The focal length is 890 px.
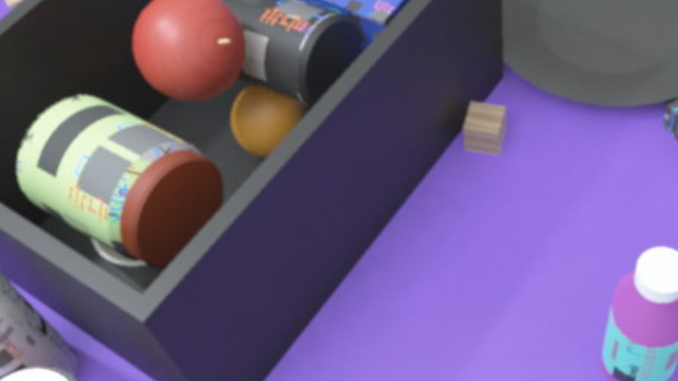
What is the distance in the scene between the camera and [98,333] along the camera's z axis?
25.61 inches

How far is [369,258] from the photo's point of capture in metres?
0.694

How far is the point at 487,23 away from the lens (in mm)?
699

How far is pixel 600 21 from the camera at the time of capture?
79.4 cm

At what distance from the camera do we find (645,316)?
0.514 m

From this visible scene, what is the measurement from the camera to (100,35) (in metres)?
0.724

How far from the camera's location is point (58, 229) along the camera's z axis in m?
0.756
